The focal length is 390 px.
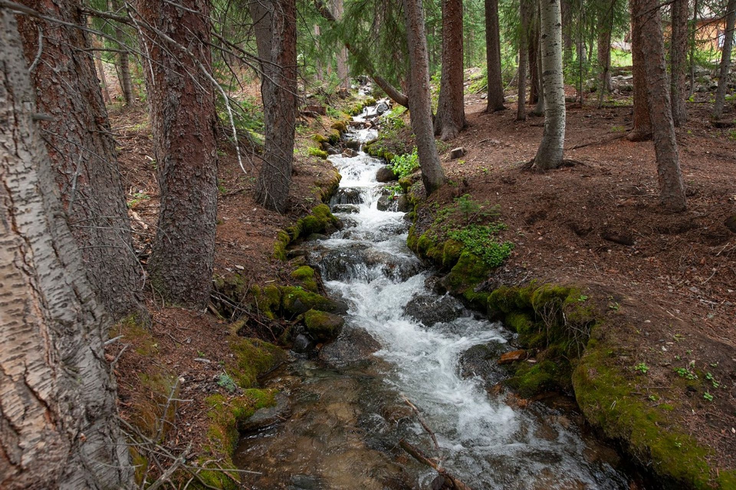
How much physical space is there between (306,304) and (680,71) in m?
12.4

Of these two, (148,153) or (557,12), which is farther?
(148,153)

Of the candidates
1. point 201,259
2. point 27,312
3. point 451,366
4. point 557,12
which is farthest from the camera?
point 557,12

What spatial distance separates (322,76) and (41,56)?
25028 millimetres

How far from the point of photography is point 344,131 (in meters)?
18.9

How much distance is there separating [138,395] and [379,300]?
461cm

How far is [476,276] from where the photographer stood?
21.2 ft

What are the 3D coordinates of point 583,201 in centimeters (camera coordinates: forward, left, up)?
(688, -385, 77)

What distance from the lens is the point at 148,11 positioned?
3803 millimetres

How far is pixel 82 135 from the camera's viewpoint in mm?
3092

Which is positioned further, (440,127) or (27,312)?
(440,127)

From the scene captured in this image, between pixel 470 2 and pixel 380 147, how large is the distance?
1528 centimetres

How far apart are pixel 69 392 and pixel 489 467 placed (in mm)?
3576

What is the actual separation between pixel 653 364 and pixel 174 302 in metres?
5.04

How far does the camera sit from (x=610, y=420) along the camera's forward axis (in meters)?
3.64

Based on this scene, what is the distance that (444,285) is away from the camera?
6801 millimetres

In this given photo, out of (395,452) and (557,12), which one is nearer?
(395,452)

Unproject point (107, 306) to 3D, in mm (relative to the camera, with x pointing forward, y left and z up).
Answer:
(3451, 2328, -551)

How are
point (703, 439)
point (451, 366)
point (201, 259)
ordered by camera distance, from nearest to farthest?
point (703, 439) → point (201, 259) → point (451, 366)

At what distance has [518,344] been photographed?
17.8 ft

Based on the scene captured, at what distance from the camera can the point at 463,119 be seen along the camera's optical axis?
44.9 feet

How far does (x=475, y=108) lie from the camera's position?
17.3m

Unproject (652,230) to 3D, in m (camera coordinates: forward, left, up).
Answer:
(5.70, -4.20, 0.22)
